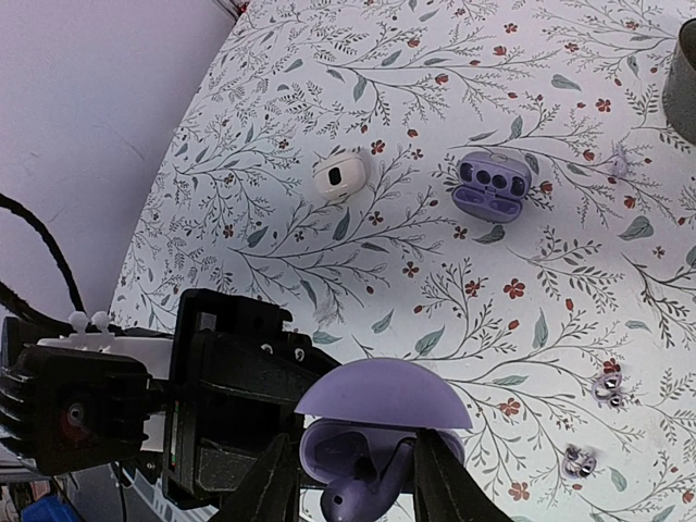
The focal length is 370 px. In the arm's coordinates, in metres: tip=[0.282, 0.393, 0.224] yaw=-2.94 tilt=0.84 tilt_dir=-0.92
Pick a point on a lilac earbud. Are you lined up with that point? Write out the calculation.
Lilac earbud: at (361, 497)
Where the gripper would land if lowered straight down: (361, 445)
Gap right in the image ≈ 0.001 m
Gap up in the image ≈ -0.016 m
Image right, in the arm's axes = (cos(yaw), sin(yaw)) = (cos(-2.94), sin(-2.94)) = (-0.980, -0.200)
Image up, in the arm's axes = (-sin(yaw), cos(yaw)) = (0.200, -0.980)
Move = gap right × image right + gap up × image up = 0.001 × (-0.980, -0.200) + (-0.016) × (0.200, -0.980) = (-0.004, 0.015) m
Goal = tip + move = (0.282, 0.393) + (-0.004, 0.015) = (0.278, 0.408) m
Length of the move = √((-0.004)² + 0.015²) = 0.016 m
Lined up (within 0.02 m)? 0.016 < 0.02, so yes
